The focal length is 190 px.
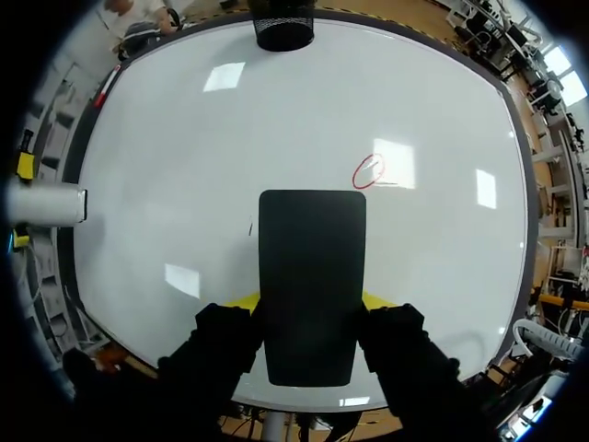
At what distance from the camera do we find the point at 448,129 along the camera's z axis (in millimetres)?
178

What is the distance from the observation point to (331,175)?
0.576ft

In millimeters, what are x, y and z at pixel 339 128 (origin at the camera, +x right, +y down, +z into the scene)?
(33, -93, 177)

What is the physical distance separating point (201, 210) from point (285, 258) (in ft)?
0.441

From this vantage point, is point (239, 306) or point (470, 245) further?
point (470, 245)

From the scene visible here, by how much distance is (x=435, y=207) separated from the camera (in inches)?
6.85

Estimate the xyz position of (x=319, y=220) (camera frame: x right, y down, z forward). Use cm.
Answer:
(0.6, 0.0, 8.5)

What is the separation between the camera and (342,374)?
8.2 centimetres

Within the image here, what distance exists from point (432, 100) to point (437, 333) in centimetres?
30.0

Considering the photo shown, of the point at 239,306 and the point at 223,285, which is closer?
the point at 239,306

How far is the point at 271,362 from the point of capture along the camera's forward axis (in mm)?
84

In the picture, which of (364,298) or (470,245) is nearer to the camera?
(364,298)

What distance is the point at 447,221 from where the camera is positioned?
17.3 cm

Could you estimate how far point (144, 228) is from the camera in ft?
0.569

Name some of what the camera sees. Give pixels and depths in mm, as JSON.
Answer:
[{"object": "eraser", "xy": [312, 277], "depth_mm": 84}]

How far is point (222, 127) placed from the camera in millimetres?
178

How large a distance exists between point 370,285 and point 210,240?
0.162m

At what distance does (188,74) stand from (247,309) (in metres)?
0.311
